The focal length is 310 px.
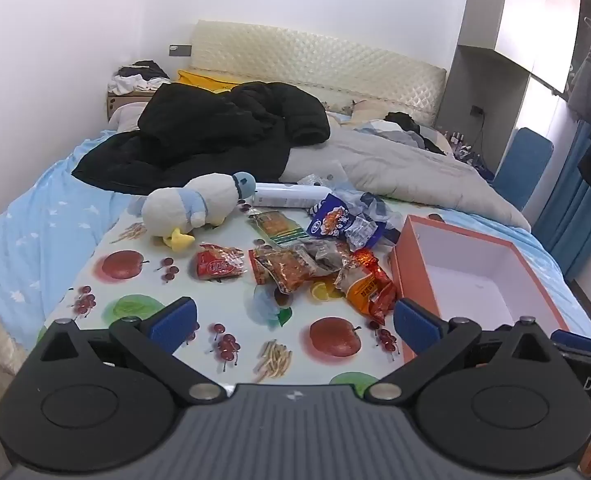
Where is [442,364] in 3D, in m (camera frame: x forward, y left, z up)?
(0.069, -0.038, -0.033)

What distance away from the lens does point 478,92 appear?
1.803 meters

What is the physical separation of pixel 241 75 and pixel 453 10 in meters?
1.642

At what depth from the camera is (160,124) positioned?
742 mm

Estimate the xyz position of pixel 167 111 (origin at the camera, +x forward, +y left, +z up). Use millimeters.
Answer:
(745, 358, 355)

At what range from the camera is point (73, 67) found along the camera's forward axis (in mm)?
1085

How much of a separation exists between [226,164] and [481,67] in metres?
2.089

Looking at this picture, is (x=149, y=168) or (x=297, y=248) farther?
(x=149, y=168)

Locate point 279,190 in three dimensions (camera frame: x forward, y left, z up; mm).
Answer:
(737, 40, 121)

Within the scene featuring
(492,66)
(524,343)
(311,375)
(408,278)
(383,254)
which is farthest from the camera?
(492,66)

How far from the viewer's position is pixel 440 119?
1960 millimetres

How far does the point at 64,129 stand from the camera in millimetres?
1184

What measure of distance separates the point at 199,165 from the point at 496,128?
6.682 feet

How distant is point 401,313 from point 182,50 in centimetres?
229.0

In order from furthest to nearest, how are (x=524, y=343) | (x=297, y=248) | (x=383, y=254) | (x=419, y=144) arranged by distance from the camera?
1. (x=419, y=144)
2. (x=383, y=254)
3. (x=297, y=248)
4. (x=524, y=343)

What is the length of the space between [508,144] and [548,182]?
620mm

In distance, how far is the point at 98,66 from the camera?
4.307 ft

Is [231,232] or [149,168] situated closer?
[231,232]

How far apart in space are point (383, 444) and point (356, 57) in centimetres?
215.3

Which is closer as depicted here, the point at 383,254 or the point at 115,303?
the point at 115,303

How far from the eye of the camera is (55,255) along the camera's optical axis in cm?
46.2

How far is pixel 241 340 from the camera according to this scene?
1.404 ft

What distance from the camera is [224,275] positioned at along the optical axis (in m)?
0.532
